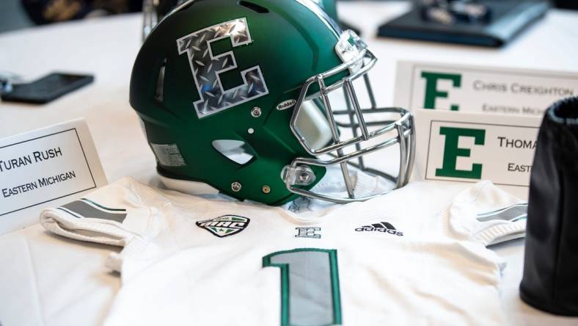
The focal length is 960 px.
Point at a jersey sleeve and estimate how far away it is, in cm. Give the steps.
Position in the image: (103, 217)
Opposite edges: (40, 220), (150, 214)
Apparent size = √((150 − 40)² + (220 − 214)²) = 110 px
Real size ≈ 12.6 cm
Distance = focal length × real size / apparent size = 960 × 12.6 / 110 = 110.0 cm
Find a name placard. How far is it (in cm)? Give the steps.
Position in the image: (477, 148)
Opposite edges: (418, 141), (532, 154)
Apparent size = √((532 − 418)² + (154 − 141)²) = 115 px
Real size ≈ 14.2 cm
Distance = focal length × real size / apparent size = 960 × 14.2 / 115 = 118.5 cm
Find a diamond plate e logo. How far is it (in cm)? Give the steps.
Position in the image: (220, 65)
Opposite edges: (210, 26), (230, 107)
Apparent size = √((230 − 210)² + (107 − 26)²) = 83 px
Real size ≈ 9.5 cm
Distance = focal length × real size / apparent size = 960 × 9.5 / 83 = 109.9 cm
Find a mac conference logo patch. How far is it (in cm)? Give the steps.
Position in the image: (224, 225)
Opposite edges: (196, 225), (248, 223)
Apparent size = √((248 − 196)² + (225 − 223)²) = 52 px
Real size ≈ 5.9 cm
Distance = focal length × real size / apparent size = 960 × 5.9 / 52 = 108.9 cm
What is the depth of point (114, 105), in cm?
156.7
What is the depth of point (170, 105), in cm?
111.0
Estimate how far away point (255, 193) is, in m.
1.14
